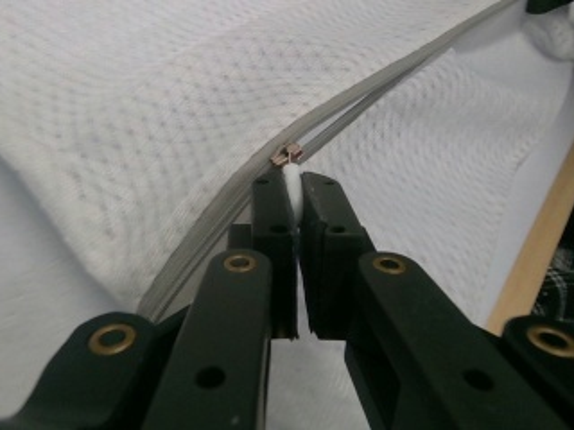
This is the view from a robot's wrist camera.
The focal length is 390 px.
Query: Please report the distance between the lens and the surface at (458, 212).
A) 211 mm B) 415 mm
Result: A
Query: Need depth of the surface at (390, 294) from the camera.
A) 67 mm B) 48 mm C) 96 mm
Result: A
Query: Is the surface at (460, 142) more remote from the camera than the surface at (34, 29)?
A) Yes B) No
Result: A
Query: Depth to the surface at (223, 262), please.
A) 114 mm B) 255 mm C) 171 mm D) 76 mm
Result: D
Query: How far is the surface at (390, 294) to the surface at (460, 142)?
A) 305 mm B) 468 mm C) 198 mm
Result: C
